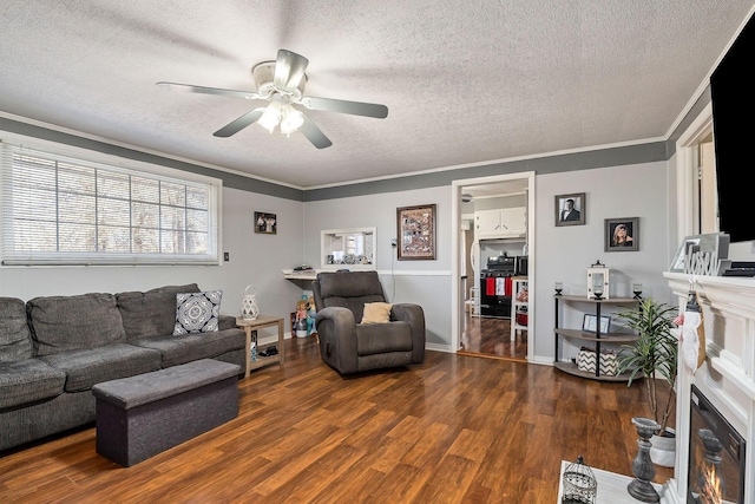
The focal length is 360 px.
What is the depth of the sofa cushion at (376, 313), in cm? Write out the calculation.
Edge pixels: (363, 313), (391, 313)
Actual size ≈ 32.9 cm
Apparent size = 391 − 363 = 28 px
Depth = focal length × actual size / apparent size = 360 × 32.9 / 28 = 423.0 cm
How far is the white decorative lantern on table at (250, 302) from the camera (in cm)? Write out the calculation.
Edge pixels: (248, 285), (252, 320)
Actual size ≈ 38.2 cm
Apparent size = √((252 − 248)² + (320 − 285)²) = 35 px
Depth = focal length × actual size / apparent size = 360 × 38.2 / 35 = 392.9 cm
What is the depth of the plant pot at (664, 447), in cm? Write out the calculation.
Edge pixels: (667, 427), (666, 468)
Actual size ≈ 24.1 cm
Apparent size = √((667 − 666)² + (468 − 427)²) = 41 px
Depth = focal length × actual size / apparent size = 360 × 24.1 / 41 = 211.6 cm
